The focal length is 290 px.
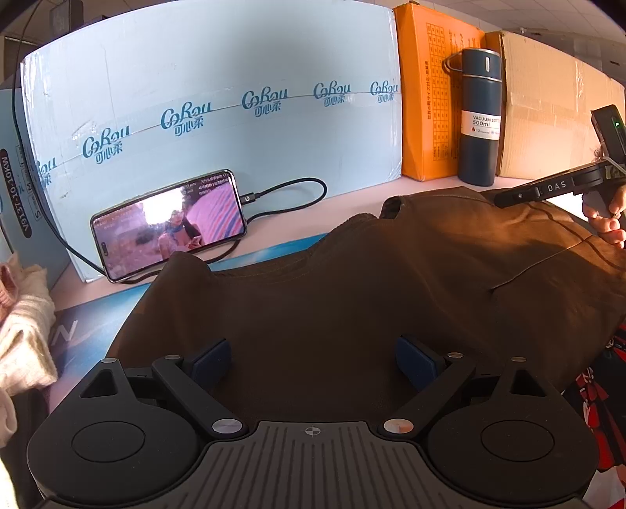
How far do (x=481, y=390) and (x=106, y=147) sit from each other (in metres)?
0.33

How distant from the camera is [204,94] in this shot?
237 mm

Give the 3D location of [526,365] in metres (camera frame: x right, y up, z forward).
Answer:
(0.073, -0.033, 0.078)

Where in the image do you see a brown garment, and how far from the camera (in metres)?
[372, 282], 0.169 metres

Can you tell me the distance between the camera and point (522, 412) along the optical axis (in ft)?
0.18

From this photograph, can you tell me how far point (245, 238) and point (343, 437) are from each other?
0.27 m

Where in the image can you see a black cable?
[293,182]

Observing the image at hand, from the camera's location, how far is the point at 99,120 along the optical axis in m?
0.19

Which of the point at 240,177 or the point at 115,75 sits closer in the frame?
the point at 115,75

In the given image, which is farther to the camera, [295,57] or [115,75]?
[295,57]

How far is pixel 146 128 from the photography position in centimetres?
22.3

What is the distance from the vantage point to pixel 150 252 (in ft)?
0.84

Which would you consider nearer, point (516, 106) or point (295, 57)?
point (295, 57)

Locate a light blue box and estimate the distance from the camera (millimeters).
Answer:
(215,98), 244 millimeters

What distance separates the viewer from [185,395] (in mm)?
71

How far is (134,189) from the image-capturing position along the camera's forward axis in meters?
0.24

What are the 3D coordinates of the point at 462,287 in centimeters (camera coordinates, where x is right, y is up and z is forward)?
(9.0, -1.1, 16.3)

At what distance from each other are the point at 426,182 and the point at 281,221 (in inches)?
9.29

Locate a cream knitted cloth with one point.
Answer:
(24, 333)

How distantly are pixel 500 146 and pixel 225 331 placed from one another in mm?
510

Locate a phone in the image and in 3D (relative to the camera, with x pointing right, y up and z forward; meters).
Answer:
[168,225], at (-0.144, 0.043, 0.261)

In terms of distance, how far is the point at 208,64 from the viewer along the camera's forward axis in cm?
22.2
